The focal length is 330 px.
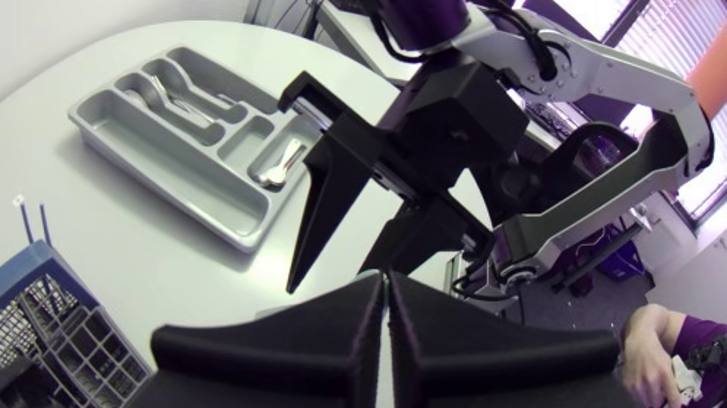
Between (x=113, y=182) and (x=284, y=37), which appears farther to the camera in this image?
(x=284, y=37)

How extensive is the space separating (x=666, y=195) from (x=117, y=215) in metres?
3.33

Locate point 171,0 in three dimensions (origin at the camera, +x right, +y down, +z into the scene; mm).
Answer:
(-551, -559, 687)

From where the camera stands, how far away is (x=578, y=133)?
2.565 ft

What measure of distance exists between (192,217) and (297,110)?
0.970ft

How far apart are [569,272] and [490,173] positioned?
1202 millimetres

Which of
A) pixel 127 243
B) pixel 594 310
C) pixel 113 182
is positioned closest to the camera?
pixel 127 243

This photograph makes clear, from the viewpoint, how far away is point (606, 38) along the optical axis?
1.67 m

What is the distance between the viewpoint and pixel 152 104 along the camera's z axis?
0.46 metres

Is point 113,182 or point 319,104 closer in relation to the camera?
point 319,104

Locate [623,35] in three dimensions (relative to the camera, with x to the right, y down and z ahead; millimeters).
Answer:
(1859, -1210, 1604)

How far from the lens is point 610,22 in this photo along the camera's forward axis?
1.60 meters

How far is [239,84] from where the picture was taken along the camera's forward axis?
21.35 inches

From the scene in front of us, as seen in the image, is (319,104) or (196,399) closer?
(196,399)

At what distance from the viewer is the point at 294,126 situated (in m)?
0.56

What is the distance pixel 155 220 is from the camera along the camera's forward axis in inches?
14.44

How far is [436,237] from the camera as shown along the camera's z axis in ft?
0.61

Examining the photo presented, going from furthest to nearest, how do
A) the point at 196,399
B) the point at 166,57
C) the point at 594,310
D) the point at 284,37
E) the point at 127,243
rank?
the point at 594,310 > the point at 284,37 > the point at 166,57 > the point at 127,243 > the point at 196,399

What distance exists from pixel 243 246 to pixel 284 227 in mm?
87

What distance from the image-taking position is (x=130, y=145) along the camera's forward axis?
16.05 inches

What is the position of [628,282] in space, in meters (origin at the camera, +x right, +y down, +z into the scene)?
(2.407, 0.758, 2.266)

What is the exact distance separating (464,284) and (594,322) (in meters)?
1.99

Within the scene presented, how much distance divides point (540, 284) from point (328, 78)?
1.68 metres
